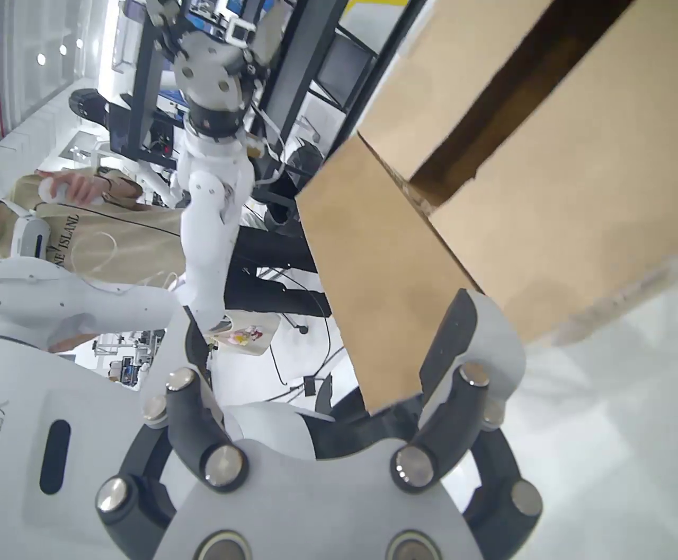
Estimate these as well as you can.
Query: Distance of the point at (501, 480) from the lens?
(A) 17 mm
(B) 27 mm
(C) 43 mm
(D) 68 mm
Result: D
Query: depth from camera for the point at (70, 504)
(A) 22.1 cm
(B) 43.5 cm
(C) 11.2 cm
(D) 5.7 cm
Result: A
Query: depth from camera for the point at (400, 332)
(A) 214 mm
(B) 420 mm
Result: A
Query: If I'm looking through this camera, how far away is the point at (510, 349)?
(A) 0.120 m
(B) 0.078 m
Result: B
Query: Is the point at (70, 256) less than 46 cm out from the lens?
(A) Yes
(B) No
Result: B
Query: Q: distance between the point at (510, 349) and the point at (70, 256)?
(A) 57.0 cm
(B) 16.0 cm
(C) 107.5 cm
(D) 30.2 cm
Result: C
